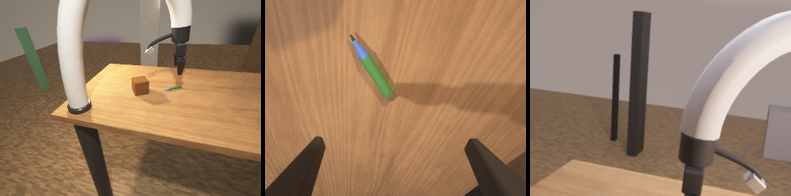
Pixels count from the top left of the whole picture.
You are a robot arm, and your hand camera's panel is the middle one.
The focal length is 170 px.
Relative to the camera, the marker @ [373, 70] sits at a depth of 16.9 cm.
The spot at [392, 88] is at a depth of 20.0 cm.
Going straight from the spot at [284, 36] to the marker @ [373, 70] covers 9.4 cm.
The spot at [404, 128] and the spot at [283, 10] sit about 19.9 cm from each other.
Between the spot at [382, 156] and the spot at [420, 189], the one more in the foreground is the spot at [382, 156].
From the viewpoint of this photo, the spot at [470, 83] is 19.9 cm away.
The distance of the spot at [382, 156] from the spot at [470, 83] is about 19.5 cm.
